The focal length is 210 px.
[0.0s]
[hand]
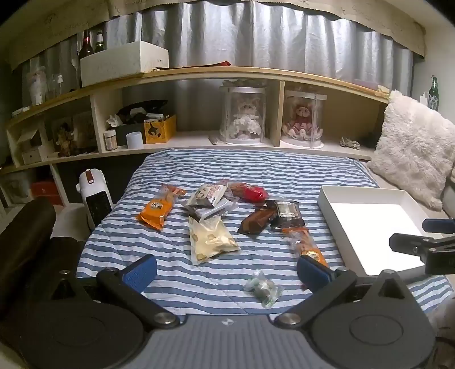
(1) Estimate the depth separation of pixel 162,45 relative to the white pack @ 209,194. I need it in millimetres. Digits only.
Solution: 354
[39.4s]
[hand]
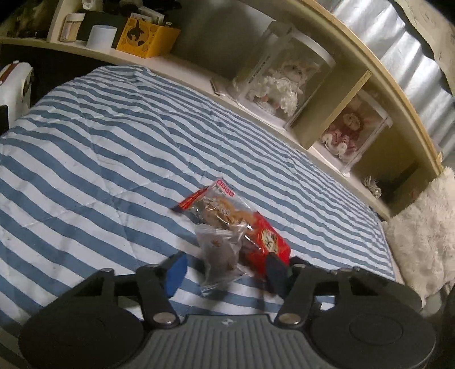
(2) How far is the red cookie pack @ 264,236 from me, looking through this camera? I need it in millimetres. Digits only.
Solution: 192
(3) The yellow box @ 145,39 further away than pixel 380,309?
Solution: yes
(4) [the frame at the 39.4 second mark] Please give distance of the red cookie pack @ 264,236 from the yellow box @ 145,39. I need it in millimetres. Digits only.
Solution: 484
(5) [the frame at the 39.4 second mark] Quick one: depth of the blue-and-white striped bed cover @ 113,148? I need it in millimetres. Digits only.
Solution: 180
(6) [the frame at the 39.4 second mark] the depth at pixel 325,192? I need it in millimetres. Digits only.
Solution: 399
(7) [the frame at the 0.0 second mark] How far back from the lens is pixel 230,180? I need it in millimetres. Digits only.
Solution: 562
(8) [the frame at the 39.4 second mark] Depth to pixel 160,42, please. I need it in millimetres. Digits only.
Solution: 391
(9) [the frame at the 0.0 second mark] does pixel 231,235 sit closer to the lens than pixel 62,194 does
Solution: yes
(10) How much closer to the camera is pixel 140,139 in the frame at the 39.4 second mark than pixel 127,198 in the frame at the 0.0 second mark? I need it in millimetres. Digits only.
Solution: 267
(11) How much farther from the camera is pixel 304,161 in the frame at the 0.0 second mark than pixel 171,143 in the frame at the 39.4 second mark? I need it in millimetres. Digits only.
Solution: 450
